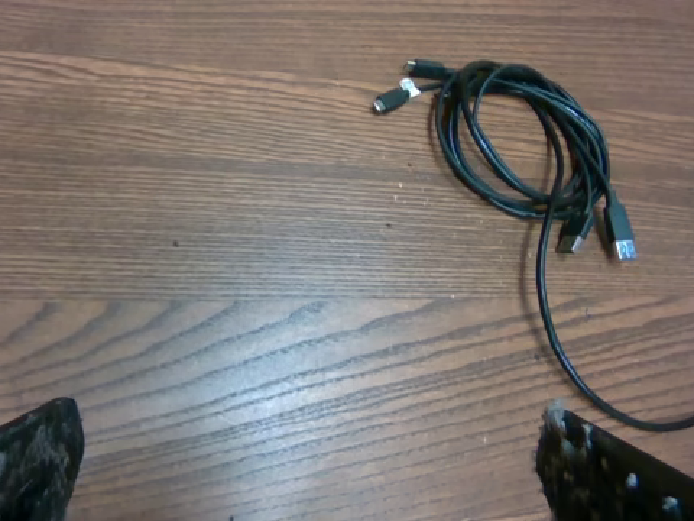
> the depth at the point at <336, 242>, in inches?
Somewhere near 11.2 in.
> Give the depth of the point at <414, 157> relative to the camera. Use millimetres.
327 mm from the camera.
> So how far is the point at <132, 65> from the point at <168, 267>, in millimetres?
About 140 mm, straight-line.
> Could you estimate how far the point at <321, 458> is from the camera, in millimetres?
237 mm, roughly.
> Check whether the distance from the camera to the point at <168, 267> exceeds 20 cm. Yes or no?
yes
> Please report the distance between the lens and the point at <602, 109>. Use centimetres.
Estimated at 40.2 cm.
